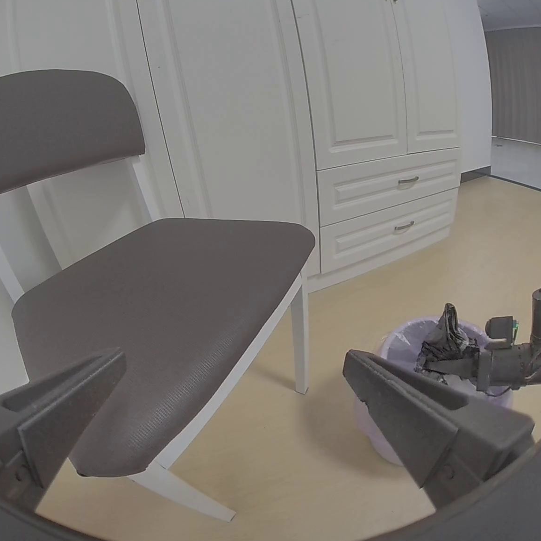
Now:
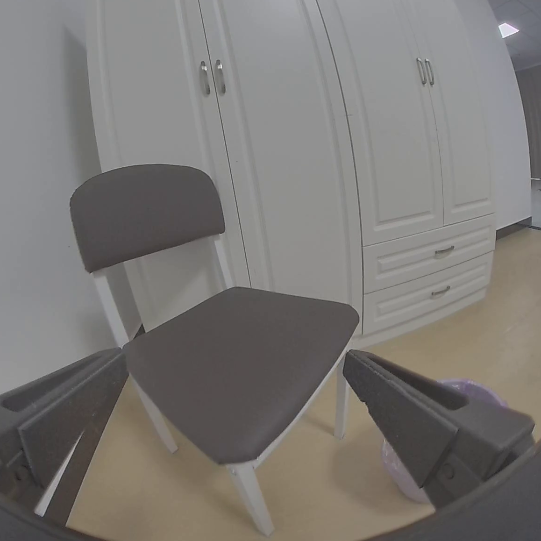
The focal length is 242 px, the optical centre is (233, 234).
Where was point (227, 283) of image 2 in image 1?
[153, 214]
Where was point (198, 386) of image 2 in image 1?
[78, 342]
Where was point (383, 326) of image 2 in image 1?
[343, 263]
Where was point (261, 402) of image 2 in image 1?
[158, 366]
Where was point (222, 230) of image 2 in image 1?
[141, 150]
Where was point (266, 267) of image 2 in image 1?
[202, 196]
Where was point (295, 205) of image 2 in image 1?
[233, 119]
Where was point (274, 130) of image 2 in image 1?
[205, 30]
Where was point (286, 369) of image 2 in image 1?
[205, 310]
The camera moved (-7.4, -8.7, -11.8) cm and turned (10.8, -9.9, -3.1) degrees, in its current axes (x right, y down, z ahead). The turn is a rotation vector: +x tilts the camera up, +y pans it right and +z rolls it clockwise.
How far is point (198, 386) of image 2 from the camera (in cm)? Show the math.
Same point in image 1: (78, 342)
Lens distortion: too large to triangulate
Estimated depth ≈ 32.4 cm
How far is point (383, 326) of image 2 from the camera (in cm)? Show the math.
Same point in image 1: (343, 263)
Lens distortion: too large to triangulate
Estimated depth ≈ 83.9 cm
